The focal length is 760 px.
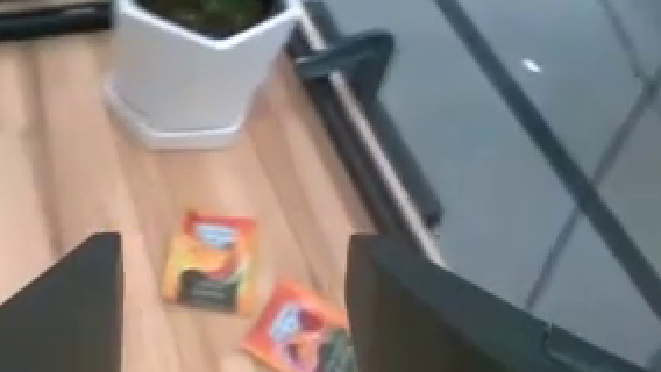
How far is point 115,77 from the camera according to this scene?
0.578 meters

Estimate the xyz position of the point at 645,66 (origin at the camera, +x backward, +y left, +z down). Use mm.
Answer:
(-2258, -840, -334)

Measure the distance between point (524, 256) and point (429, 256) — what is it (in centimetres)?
117.8

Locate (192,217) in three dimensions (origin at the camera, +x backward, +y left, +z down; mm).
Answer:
(-558, 104, 23)

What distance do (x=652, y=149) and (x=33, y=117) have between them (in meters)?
1.778

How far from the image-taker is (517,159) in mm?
1906

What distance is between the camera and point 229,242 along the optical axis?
561 millimetres

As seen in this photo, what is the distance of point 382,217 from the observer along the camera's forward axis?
2.008ft

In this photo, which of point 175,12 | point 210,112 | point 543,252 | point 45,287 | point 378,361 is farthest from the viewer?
point 543,252

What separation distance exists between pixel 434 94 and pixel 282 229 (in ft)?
4.685

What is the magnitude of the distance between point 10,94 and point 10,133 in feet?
0.138

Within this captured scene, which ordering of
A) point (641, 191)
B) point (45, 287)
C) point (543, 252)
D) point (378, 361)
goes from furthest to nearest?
point (641, 191) → point (543, 252) → point (378, 361) → point (45, 287)

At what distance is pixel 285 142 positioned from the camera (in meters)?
0.644

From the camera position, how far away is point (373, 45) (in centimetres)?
69.2

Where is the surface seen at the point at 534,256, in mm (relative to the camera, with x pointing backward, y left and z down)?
(-1735, -416, 146)

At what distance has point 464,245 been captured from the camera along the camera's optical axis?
1.703m

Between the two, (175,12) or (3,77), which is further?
(3,77)

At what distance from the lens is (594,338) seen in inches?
65.10

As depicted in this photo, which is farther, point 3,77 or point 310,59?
point 310,59

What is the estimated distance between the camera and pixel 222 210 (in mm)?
586

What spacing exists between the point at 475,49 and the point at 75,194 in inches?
67.19

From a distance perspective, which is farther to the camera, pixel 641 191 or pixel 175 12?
pixel 641 191

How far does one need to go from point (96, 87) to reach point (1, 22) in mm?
106
